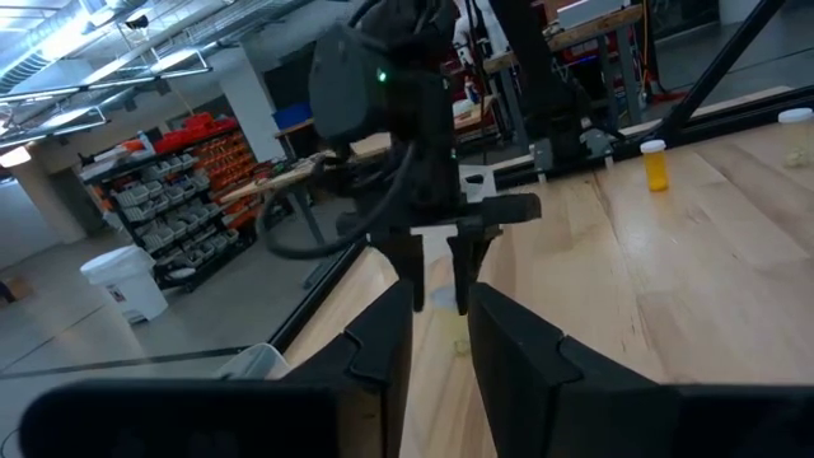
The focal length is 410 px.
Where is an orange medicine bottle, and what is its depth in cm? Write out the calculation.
Location: (654, 148)
Endpoints: (651, 142), (663, 190)
Size in pixels = √((663 − 651)² + (190 − 142)²) = 49 px
Actual size ≈ 6.3 cm
Depth = focal length × actual size ÷ size in pixels = 410 × 6.3 ÷ 49 = 52.7 cm
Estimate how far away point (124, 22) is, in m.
4.476
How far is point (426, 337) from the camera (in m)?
0.421
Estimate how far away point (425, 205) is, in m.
0.300
